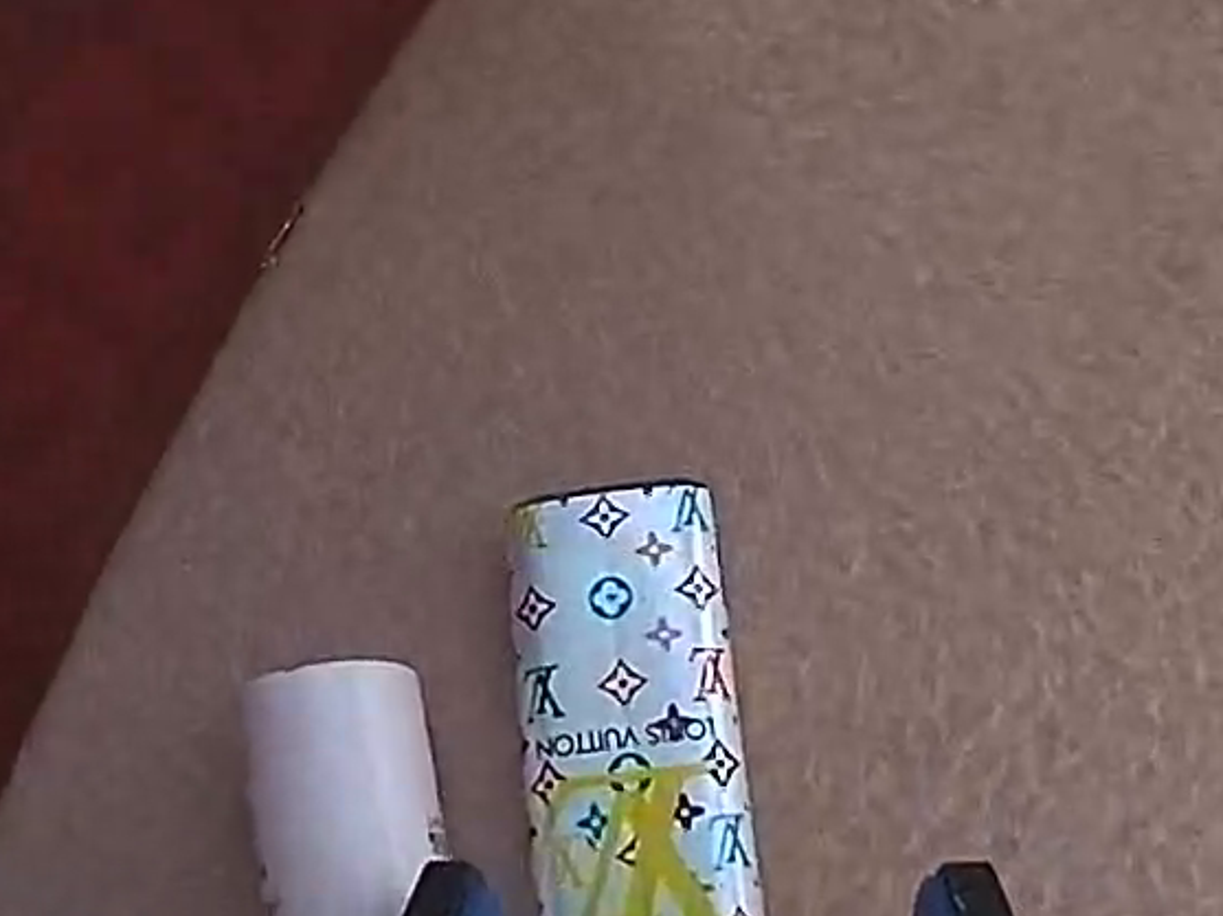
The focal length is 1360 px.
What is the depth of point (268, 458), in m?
0.159
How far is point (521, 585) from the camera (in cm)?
14.2
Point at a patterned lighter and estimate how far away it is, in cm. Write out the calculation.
Location: (653, 914)
Opposite edges: (539, 891), (758, 867)
Size in the image = sqrt((758 - 539)**2 + (891 - 867)**2) = 220 px
Real size ~ 2.2 cm
Depth = focal length * real size / size in the image = 1360 * 2.2 / 220 = 13.6 cm
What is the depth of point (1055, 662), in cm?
14.4
